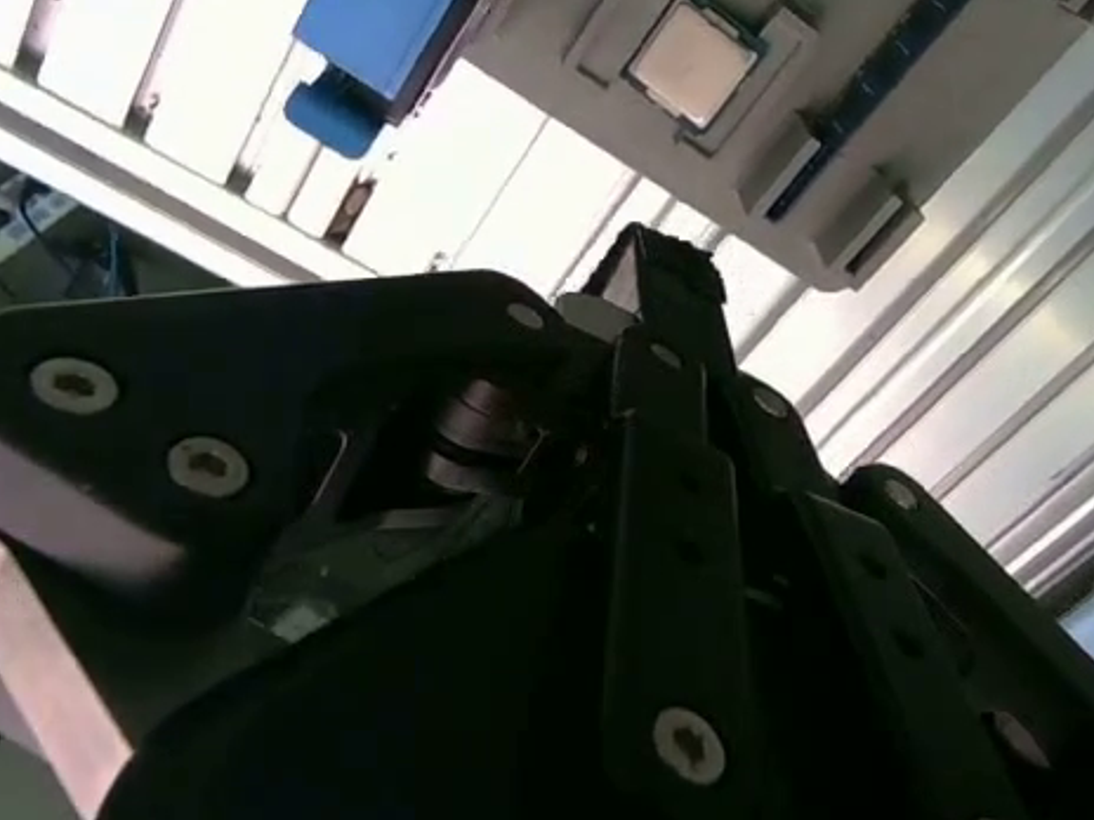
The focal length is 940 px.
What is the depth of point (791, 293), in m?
0.369
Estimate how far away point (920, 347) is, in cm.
38.1
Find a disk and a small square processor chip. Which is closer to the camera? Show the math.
Disk: pixel (380, 1), depth ≈ 15.9 cm
Small square processor chip: pixel (689, 60), depth ≈ 30.5 cm
Comparison: 15.9 < 30.5
Answer: disk
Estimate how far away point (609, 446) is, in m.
0.098
